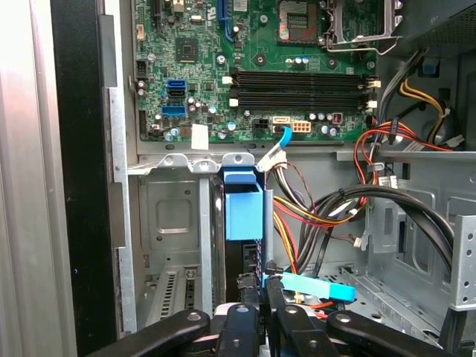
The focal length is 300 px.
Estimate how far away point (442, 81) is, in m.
0.342
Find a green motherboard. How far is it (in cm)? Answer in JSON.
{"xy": [243, 68], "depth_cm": 30.0}
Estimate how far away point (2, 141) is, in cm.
29.0
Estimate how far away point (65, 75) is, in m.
0.129
